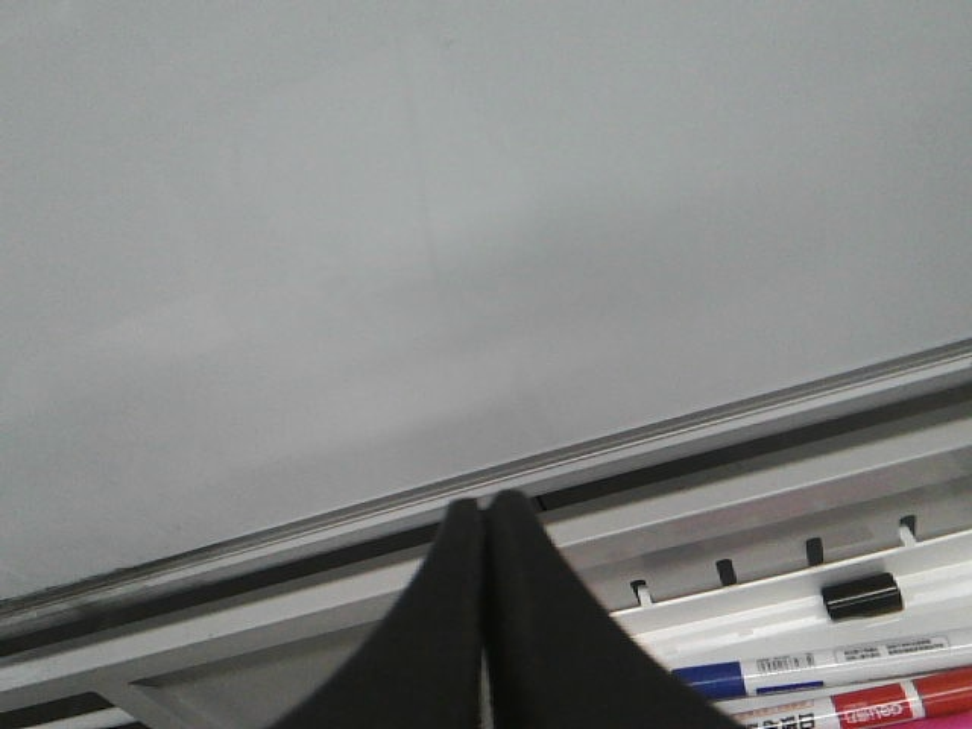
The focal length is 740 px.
**Give me the depth of the red marker at 889,703.**
Depth: 29.6cm.

**Give me the depth of the board at 457,228.**
Depth: 23.3cm.

**Give me the depth of the blue marker at 820,675.**
Depth: 31.3cm.

**Aligning with the red marker at 889,703. Lateral correction? Vertical correction?**
You'd go 15.8cm right and 16.4cm down.

**How far should you strafe to line up with the board at 457,228?**
It comes to 0.9cm left.

**Do I correct left or right to get aligned with the blue marker at 820,675?**
Confirmed: right.

